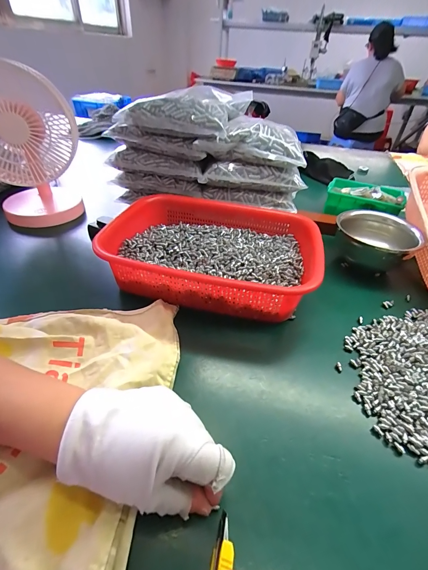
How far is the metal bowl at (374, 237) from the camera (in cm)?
47.1
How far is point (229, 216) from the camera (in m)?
0.367
